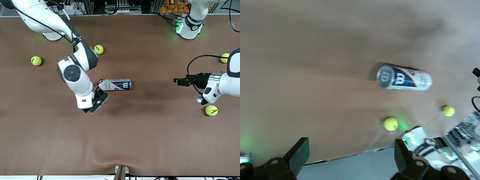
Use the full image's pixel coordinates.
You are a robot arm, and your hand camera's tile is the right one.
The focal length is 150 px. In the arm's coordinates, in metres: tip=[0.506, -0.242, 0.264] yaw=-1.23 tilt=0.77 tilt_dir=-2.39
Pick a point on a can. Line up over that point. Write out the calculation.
Can: at (404, 78)
Going straight down, the gripper lands at: (314, 43)
Error right in the picture: about 0.244 m
Error up in the picture: about -0.142 m
Picture right, in the arm's axes = (cos(yaw), sin(yaw)) = (cos(-1.23), sin(-1.23)) = (0.334, -0.942)
Picture up, in the arm's axes = (-sin(yaw), cos(yaw)) = (0.942, 0.334)
Move = error right * picture right + error up * picture up = 0.244 * (0.334, -0.942) + (-0.142) * (0.942, 0.334) = (-0.052, -0.277) m
New position = tip + move = (0.506, -0.242) + (-0.052, -0.277) = (0.454, -0.519) m
Distance to move = sqrt((-0.052)^2 + (-0.277)^2) = 0.282 m
Lined up already (within 0.02 m)? 0.282 >= 0.02, so no
